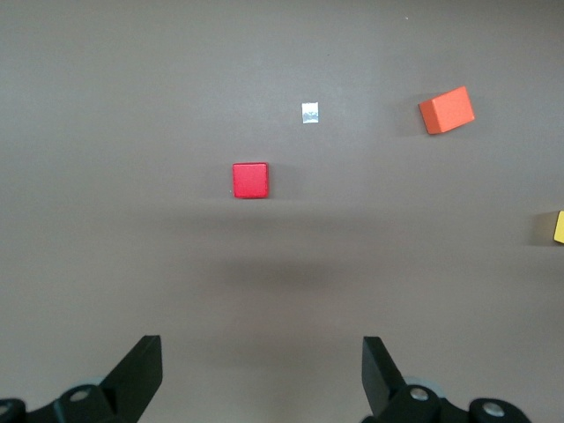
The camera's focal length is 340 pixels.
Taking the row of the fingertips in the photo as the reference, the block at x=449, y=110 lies above it.
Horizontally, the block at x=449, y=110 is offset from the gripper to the right.
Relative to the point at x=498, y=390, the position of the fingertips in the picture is higher.
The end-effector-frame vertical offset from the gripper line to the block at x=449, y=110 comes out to 180 mm up.
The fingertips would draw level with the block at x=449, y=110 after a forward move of 325 mm.
